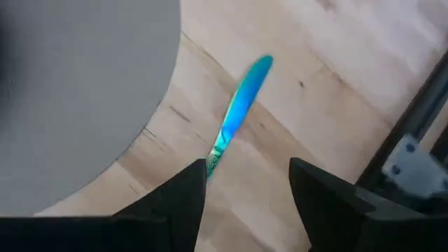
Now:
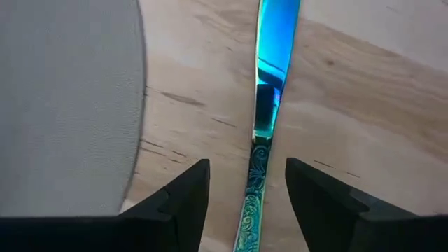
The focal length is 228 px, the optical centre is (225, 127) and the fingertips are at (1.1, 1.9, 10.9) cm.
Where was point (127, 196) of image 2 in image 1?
[118, 159]
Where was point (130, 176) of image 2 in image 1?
[126, 148]
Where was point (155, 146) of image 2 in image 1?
[151, 134]
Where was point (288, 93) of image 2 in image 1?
[237, 134]
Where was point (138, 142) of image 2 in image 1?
[142, 129]
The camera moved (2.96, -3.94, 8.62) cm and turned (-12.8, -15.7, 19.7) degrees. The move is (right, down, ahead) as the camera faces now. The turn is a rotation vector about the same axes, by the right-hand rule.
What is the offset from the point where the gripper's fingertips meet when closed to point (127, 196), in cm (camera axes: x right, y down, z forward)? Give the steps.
Match in image 1: (118, 159)
Lens distortion: small
With the camera's turn undone = (118, 159) rotated by (12.8, 15.7, -19.7) degrees = (194, 129)
Shift in x = 194 − 127 = 67 px
Pixels from centre = 194 − 225 = -31 px
Depth = (focal length × move right − pixels from centre × move ahead) ÷ shift = (228 × 2.96 − (-31) × 8.62) ÷ 67 = (674.88 − (-267.22)) ÷ 67 = 942.1 ÷ 67 = 14.1 cm
Right of the camera = (x − centre x) × depth ÷ focal length = (127 − 225) × 14.1 ÷ 228 = -6.1 cm
Down from the camera = (y − centre y) × depth ÷ focal length = (196 − 127) × 14.1 ÷ 228 = 4.3 cm
Offset = (right, down, depth) − fingertips = (-6.1, 4.3, 14.1) − (1.1, 1.9, 10.9) = (-7.2, 2.4, 3.2) cm
Between the fingers? no
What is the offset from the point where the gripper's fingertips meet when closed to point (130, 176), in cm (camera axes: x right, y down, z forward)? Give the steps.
Match in image 1: (126, 148)
Lens distortion: small
With the camera's turn undone = (126, 148) rotated by (12.8, 15.7, -19.7) degrees = (197, 117)
Shift in x = 197 − 130 = 67 px
Pixels from centre = 197 − 225 = -28 px
Depth = (focal length × move right − pixels from centre × move ahead) ÷ shift = (228 × 2.96 − (-28) × 8.62) ÷ 67 = (674.88 − (-241.36)) ÷ 67 = 916.24 ÷ 67 = 13.7 cm
Right of the camera = (x − centre x) × depth ÷ focal length = (130 − 225) × 13.7 ÷ 228 = -5.7 cm
Down from the camera = (y − centre y) × depth ÷ focal length = (176 − 127) × 13.7 ÷ 228 = 2.9 cm
Offset = (right, down, depth) − fingertips = (-5.7, 2.9, 13.7) − (1.1, 1.9, 10.9) = (-6.8, 1.0, 2.8) cm
Between the fingers? no
